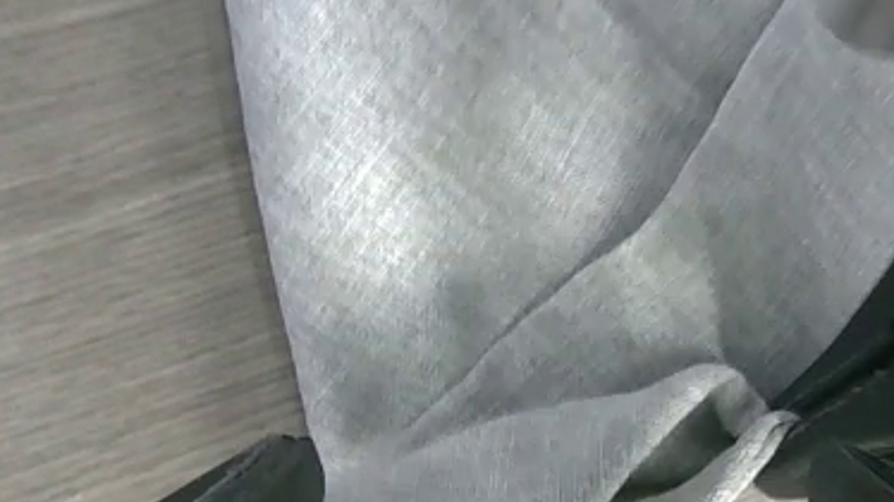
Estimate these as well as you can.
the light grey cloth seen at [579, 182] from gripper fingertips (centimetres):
8.5
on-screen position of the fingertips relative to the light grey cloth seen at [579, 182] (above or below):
below
